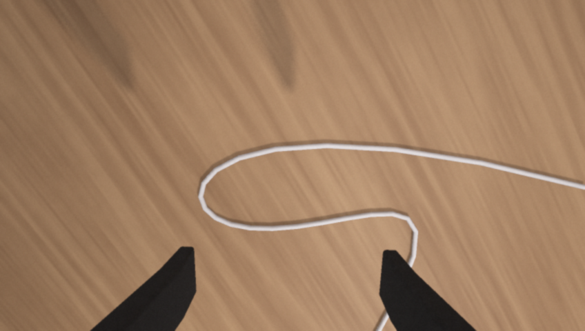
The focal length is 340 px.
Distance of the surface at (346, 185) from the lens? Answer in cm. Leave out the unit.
21.1

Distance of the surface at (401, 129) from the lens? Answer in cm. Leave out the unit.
20.5

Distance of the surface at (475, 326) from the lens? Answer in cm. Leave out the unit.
23.5

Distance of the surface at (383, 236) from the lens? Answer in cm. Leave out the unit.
21.9

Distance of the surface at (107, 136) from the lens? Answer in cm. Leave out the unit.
20.1

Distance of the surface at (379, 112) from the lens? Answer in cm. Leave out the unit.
20.2

